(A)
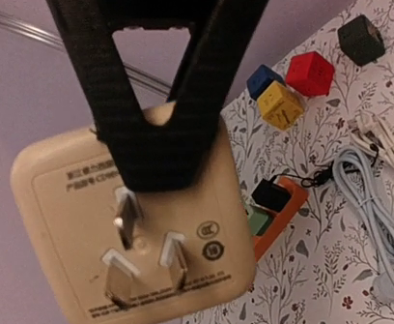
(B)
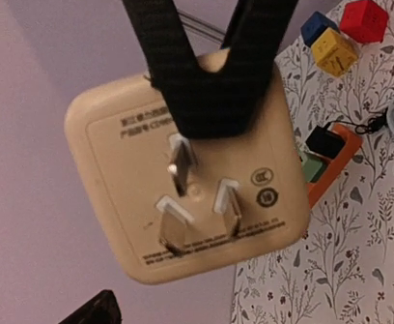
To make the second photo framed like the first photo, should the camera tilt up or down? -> up
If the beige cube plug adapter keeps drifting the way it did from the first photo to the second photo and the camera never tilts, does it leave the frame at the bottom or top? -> top
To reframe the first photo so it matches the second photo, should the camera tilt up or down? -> down
